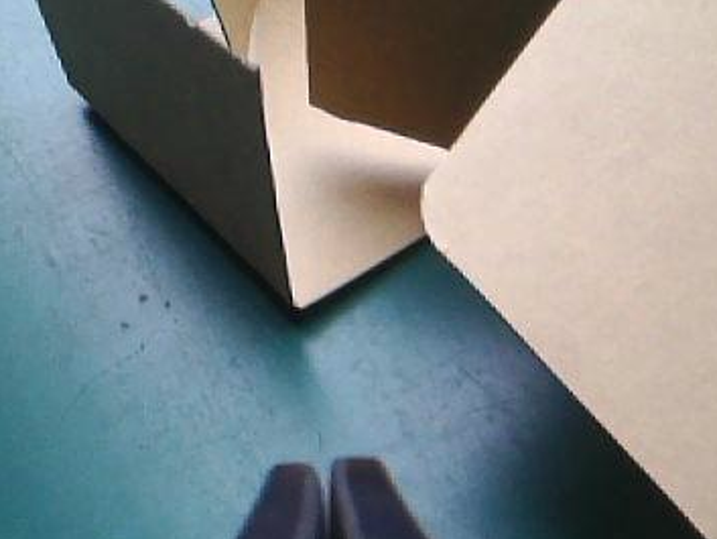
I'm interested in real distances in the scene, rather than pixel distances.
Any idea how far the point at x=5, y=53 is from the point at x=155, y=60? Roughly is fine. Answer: 18 centimetres
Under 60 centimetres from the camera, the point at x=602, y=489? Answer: yes
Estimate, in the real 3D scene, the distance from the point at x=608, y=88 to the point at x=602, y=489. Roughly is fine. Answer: 12 centimetres
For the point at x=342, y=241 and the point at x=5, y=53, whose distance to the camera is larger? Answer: the point at x=5, y=53
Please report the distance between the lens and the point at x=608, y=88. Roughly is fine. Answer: 30 centimetres
